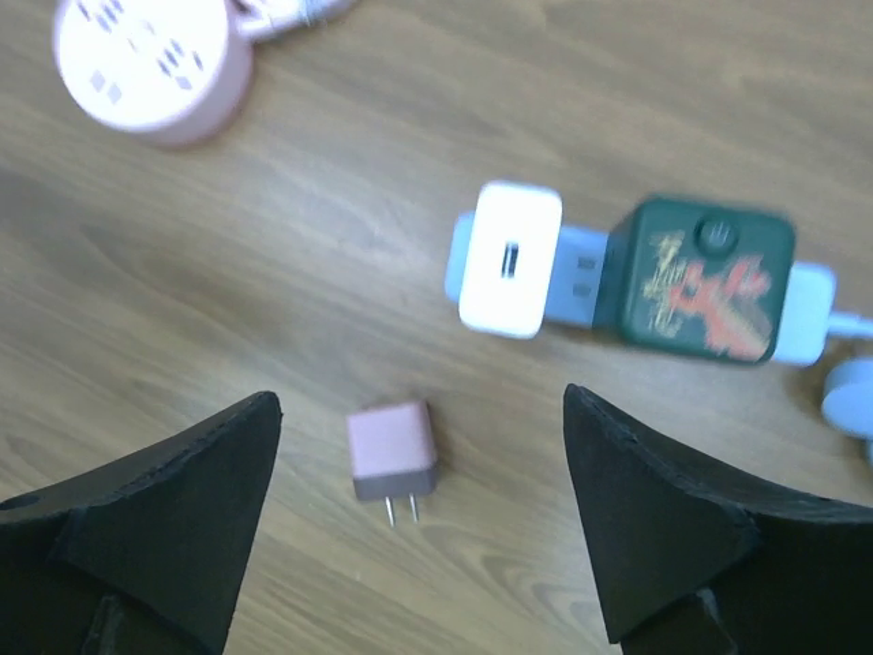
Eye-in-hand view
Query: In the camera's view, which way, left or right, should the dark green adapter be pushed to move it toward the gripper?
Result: left
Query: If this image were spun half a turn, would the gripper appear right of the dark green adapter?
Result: yes
